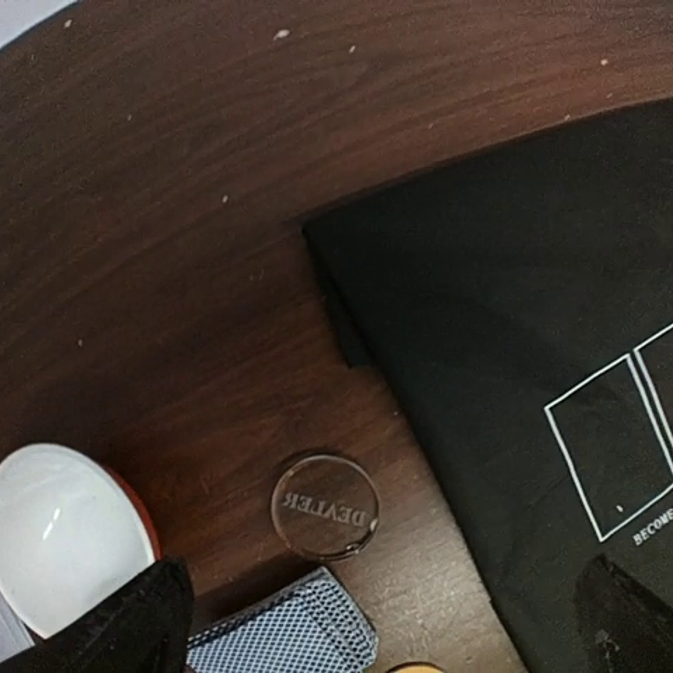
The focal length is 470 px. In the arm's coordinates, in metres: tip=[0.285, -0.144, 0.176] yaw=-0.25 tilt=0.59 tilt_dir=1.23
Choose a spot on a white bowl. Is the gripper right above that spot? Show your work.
White bowl: at (65, 536)
Spot straight below the gripper: (369, 487)
Gap right in the image ≈ -0.180 m
Gap up in the image ≈ -0.036 m
Image right, in the arm's axes = (cos(yaw), sin(yaw)) = (cos(-0.25), sin(-0.25)) = (0.969, -0.247)
Image up, in the arm's axes = (-sin(yaw), cos(yaw)) = (0.247, 0.969)
Move = gap right · image right + gap up · image up = -0.180 · (0.969, -0.247) + (-0.036) · (0.247, 0.969) = (-0.183, 0.010) m
Target = tip + move = (0.285, -0.144) + (-0.183, 0.010) = (0.102, -0.134) m
Length of the move = √((-0.183)² + 0.010²) = 0.183 m
Lined up (within 0.02 m)? 0.183 ≥ 0.02, so no
